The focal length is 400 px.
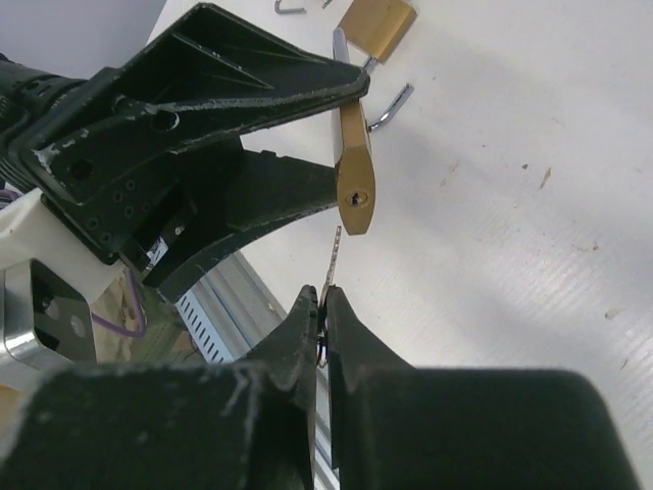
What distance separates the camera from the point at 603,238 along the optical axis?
0.827ft

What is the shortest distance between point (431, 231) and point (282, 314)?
0.576 ft

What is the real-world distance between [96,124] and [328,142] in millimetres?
278

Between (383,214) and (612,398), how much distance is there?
20.5 cm

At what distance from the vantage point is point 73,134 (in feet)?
0.42

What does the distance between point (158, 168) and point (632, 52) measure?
0.30 metres

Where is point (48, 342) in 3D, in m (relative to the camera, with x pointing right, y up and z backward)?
(-0.102, -0.035, -0.144)

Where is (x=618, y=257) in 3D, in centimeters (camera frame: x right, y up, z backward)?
(18.2, -0.6, -24.6)

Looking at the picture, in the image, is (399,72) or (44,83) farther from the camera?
(399,72)

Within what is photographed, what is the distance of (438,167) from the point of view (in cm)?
32.2

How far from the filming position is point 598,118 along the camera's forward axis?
0.26m

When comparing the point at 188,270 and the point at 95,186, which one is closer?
the point at 95,186

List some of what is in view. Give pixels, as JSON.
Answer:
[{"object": "silver key", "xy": [335, 256]}]

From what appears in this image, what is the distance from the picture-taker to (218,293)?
46.4 cm

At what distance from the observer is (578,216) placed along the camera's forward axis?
262 millimetres

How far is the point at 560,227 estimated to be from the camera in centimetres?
26.7

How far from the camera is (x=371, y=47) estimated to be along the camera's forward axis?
1.170 ft

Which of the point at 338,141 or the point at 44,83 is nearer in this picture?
the point at 338,141
